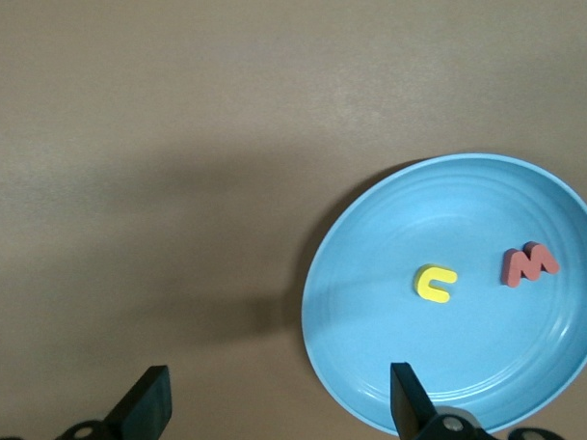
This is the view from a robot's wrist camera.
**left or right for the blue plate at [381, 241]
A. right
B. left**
A

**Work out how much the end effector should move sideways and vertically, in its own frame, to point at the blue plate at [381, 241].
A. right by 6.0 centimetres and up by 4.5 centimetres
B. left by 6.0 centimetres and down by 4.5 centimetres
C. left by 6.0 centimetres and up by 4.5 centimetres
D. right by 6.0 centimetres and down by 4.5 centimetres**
A

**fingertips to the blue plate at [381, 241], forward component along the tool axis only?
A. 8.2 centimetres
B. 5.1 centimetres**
A

